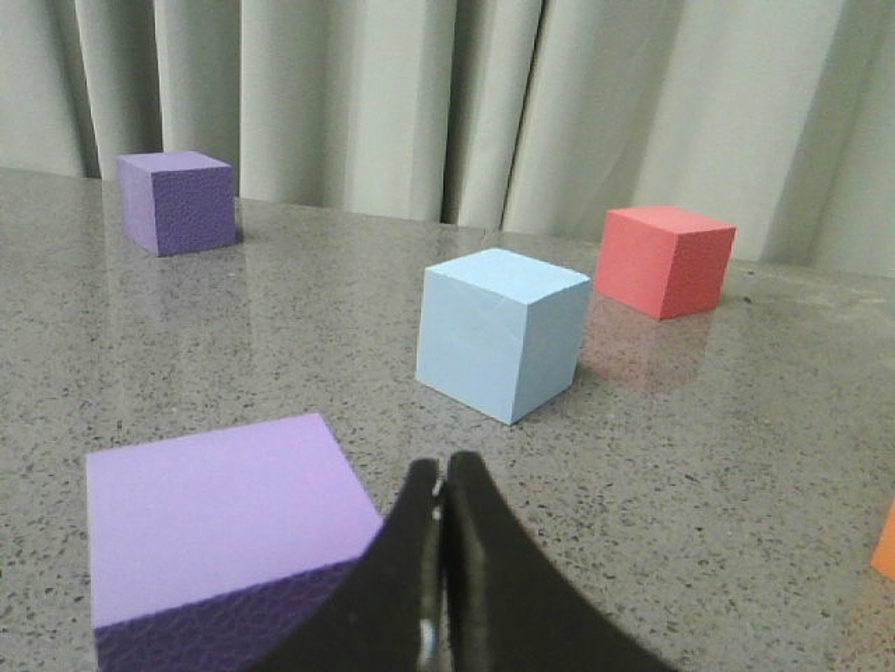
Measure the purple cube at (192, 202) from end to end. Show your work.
Physical span ≈ 7.8 cm
Edge pixels: (122, 206), (232, 200)
Apparent span = sqrt((232 - 122)^2 + (206 - 200)^2) = 110 px
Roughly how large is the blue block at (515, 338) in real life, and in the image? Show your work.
Physical span ≈ 8.3 cm
Edge pixels: (421, 318), (578, 352)
Apparent span = sqrt((578 - 421)^2 + (352 - 318)^2) = 161 px
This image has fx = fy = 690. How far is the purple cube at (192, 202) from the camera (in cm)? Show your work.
Distance = focal length * physical span / apparent span = 690 * 7.8 / 110 = 48.9 cm
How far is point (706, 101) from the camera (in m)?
0.592
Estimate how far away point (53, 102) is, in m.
0.662
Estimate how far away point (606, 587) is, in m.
0.231
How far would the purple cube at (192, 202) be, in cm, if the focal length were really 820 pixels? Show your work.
Distance = focal length * physical span / apparent span = 820 * 7.8 / 110 = 58.1 cm
